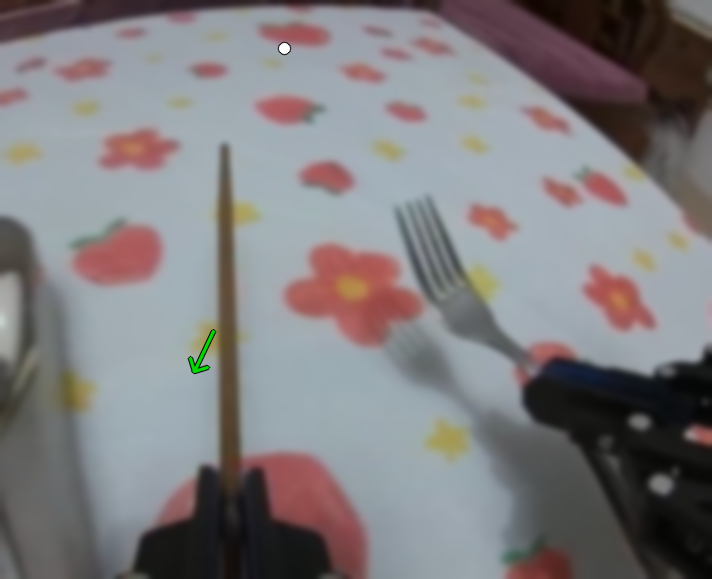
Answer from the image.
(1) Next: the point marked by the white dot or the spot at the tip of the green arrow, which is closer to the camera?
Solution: The spot at the tip of the green arrow.
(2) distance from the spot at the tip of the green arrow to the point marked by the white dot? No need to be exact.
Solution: The distance is about 397 millimetres.
